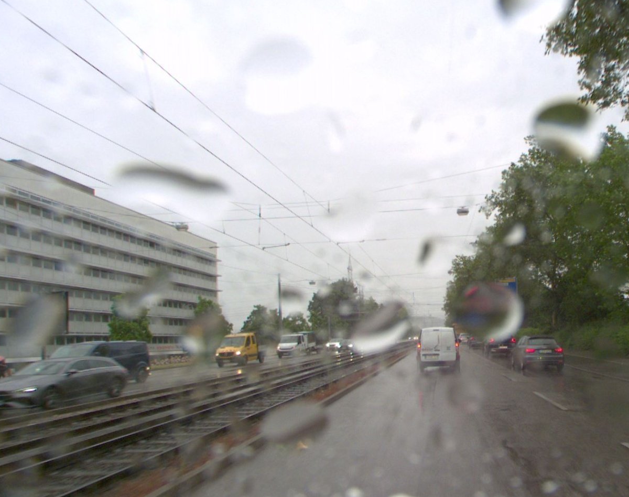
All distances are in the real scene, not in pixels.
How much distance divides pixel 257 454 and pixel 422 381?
13.1 metres

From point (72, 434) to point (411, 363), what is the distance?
11.6m

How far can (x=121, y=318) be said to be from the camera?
49488 millimetres

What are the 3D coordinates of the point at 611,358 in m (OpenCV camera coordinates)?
(13.80, 4.88, 20.96)

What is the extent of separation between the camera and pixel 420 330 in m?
19.0

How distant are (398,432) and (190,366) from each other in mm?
40778

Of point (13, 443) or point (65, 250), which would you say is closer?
point (13, 443)

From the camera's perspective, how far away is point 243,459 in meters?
6.45

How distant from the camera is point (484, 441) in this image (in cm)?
654

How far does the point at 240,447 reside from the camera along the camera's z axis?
22.0ft

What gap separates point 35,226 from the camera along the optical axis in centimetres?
7815

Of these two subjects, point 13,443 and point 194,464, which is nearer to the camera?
point 194,464

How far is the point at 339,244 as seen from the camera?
73.5 feet

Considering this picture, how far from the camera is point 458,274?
70.1m

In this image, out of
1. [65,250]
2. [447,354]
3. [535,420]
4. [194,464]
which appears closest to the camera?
[194,464]

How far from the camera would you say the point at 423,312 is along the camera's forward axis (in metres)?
19.0

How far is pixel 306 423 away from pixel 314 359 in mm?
29061

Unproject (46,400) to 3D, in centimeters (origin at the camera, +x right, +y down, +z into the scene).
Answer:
(-722, 430, 1568)

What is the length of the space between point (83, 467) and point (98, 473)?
2.09 ft

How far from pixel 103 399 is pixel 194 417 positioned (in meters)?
7.18

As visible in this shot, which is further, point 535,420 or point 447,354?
point 447,354

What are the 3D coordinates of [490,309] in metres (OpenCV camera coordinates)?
(21.97, 7.13, 59.67)

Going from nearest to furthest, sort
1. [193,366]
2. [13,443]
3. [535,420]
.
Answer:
[535,420] < [13,443] < [193,366]
